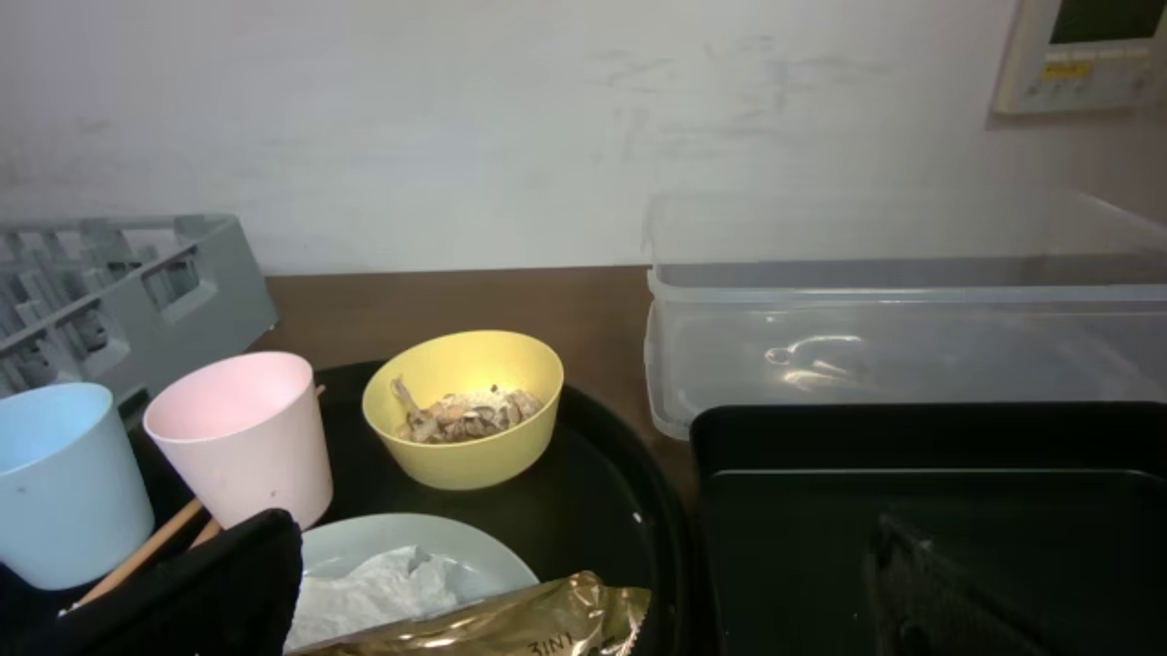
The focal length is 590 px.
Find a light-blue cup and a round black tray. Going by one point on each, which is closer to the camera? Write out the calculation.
Light-blue cup: pixel (75, 502), depth ≈ 27.8 cm
Round black tray: pixel (586, 512), depth ≈ 32.0 cm
Depths: 27.8 < 32.0
Closer: light-blue cup
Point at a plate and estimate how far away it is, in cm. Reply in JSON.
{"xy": [493, 573], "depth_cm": 27.5}
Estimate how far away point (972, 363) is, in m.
0.340
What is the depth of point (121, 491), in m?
0.298
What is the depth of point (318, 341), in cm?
52.0
